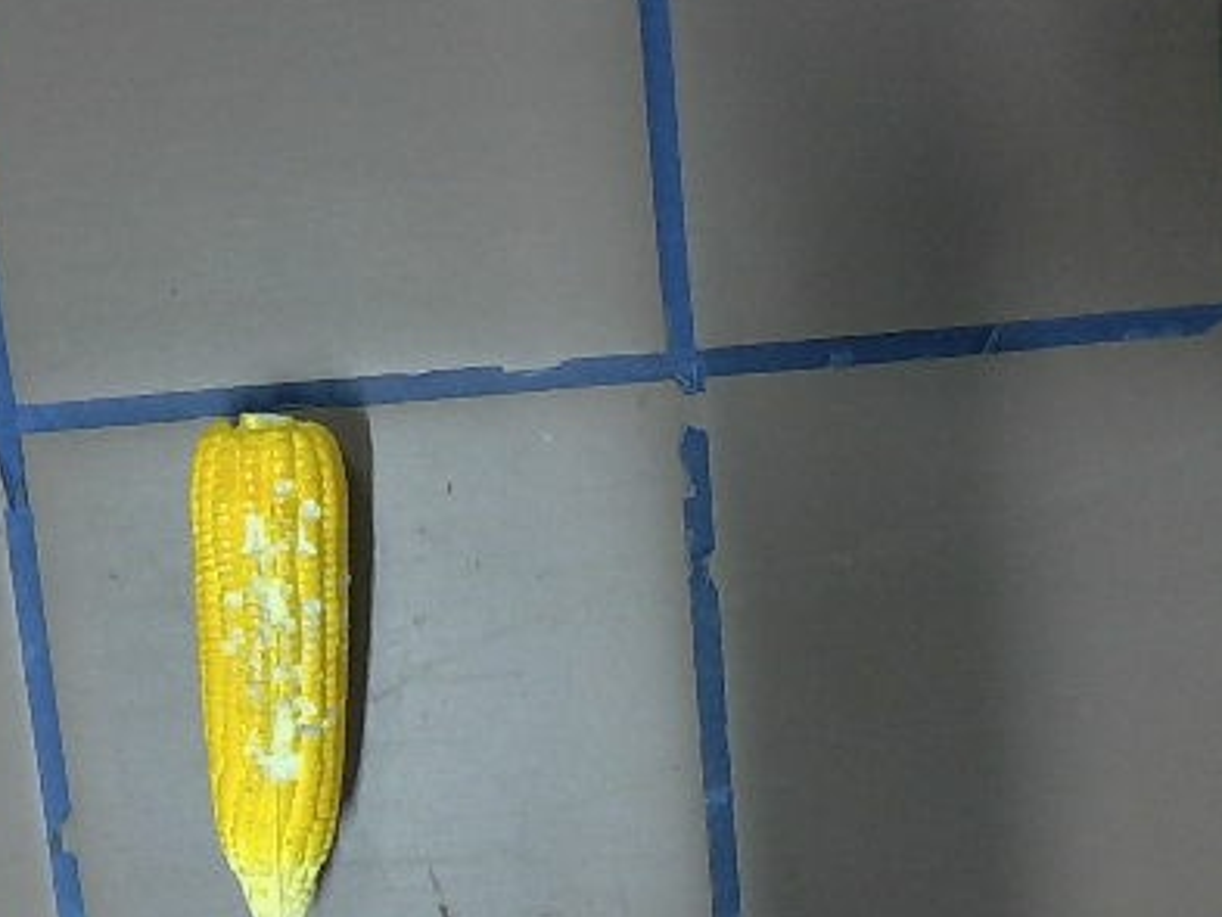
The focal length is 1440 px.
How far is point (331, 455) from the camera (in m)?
0.47
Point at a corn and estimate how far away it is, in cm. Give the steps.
Pixel: (268, 498)
Edge pixels: (200, 679), (346, 679)
Size in pixels = 346 - 200 = 146 px
Real size ~ 4.7 cm
Distance = focal length * real size / size in pixels = 1440 * 4.7 / 146 = 46.4 cm
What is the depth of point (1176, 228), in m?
0.48
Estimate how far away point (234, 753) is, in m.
0.47
